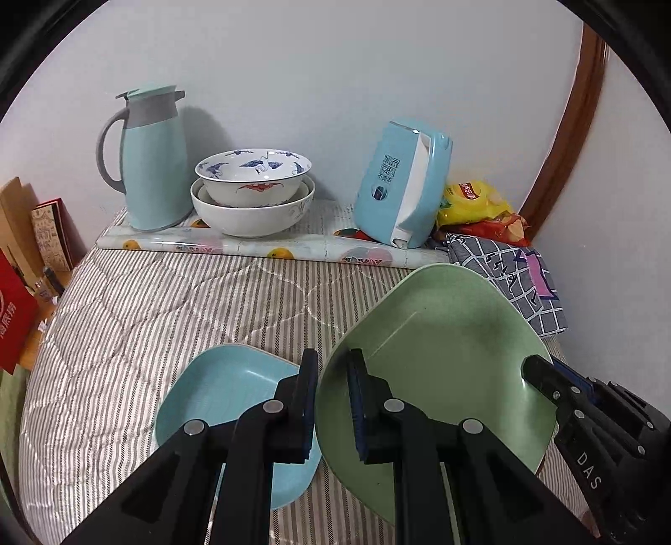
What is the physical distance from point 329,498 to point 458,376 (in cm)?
16.0

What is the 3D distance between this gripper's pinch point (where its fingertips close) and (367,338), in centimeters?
2.1

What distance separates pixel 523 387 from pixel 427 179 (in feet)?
0.849

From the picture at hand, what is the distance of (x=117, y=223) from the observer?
35.3 cm

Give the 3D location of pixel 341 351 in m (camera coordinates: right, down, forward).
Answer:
(0.005, 0.028, 0.118)

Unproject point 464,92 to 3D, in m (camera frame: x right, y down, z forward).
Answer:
(0.259, -0.388, 0.340)

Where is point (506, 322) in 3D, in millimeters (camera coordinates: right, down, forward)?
(116, 21, 142)

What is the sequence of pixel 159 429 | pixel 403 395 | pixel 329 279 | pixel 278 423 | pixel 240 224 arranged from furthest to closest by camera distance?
pixel 329 279
pixel 240 224
pixel 159 429
pixel 403 395
pixel 278 423

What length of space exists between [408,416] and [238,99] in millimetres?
496

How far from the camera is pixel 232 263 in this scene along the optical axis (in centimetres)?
34.2

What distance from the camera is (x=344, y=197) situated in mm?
507

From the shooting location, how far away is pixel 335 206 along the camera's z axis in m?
0.492

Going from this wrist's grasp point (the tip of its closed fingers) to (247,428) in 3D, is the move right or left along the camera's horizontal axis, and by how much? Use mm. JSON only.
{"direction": "left", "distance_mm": 25}

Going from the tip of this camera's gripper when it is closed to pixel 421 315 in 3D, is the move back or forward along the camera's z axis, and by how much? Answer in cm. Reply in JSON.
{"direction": "forward", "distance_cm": 2.2}

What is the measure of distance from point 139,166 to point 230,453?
0.407 metres

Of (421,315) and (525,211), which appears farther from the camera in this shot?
(525,211)

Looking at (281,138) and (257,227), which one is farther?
(281,138)

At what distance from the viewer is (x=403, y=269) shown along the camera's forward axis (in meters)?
0.400

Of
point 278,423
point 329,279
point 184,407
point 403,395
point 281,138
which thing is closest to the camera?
point 278,423

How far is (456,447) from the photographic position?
2.48 inches

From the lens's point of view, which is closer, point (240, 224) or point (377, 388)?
point (377, 388)

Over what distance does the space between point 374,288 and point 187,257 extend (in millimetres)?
276

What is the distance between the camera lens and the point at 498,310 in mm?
143

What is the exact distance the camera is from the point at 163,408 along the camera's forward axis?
171 millimetres

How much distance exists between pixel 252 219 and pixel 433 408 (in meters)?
0.290

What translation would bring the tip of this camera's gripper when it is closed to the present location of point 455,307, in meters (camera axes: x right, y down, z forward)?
(0.080, -0.024, 0.023)

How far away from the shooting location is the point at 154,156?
276 millimetres
